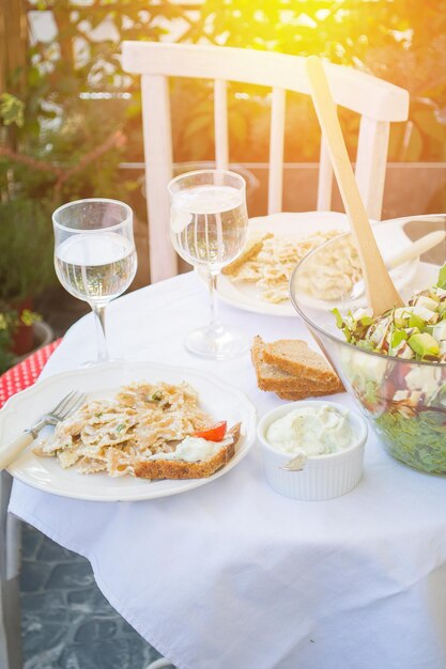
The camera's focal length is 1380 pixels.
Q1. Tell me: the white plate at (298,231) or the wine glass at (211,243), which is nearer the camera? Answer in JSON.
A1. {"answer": "wine glass"}

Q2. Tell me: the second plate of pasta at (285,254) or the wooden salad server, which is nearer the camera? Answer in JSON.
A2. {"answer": "wooden salad server"}

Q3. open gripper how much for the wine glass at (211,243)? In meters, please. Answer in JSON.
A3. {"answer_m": 0.07}

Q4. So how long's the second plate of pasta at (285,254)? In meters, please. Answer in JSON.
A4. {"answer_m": 0.22}

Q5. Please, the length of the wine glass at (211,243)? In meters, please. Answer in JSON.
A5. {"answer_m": 0.19}

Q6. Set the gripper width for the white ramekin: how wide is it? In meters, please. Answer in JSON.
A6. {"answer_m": 0.09}

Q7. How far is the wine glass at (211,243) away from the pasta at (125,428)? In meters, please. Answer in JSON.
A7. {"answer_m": 0.24}

